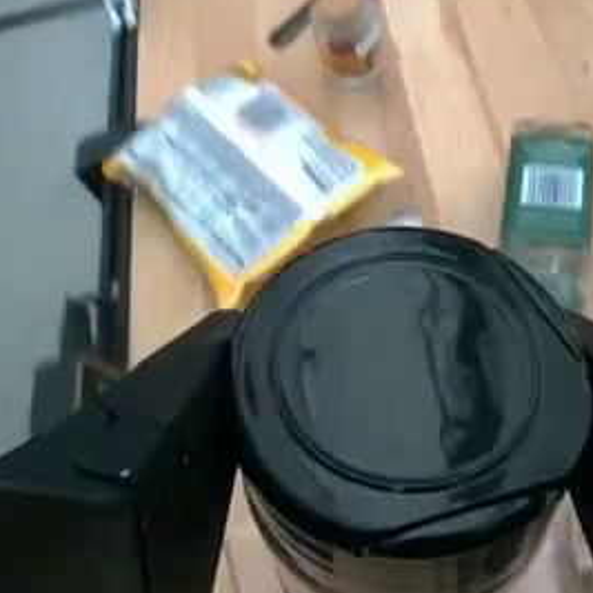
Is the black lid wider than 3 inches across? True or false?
false

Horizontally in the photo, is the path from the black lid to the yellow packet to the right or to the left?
left

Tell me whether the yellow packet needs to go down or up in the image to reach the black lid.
down

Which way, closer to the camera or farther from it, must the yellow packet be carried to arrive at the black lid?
closer

